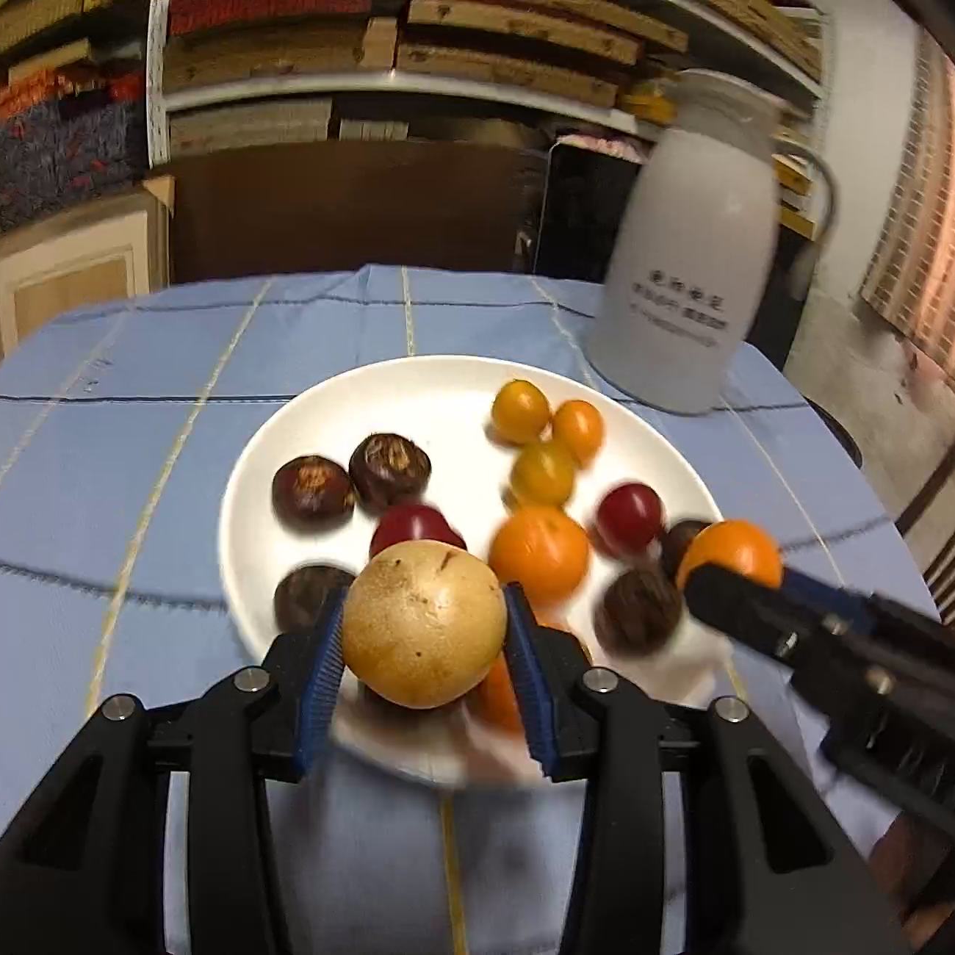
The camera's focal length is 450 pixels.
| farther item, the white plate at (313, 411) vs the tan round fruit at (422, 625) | The white plate |
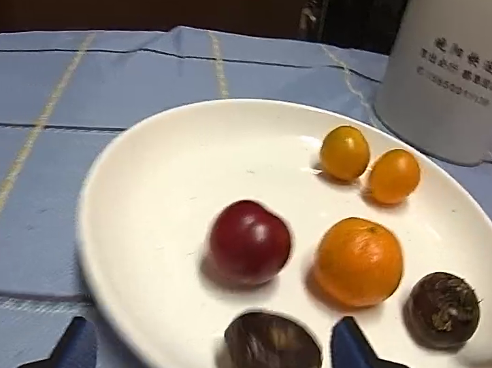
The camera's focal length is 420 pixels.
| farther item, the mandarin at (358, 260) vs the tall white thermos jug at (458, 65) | The tall white thermos jug |
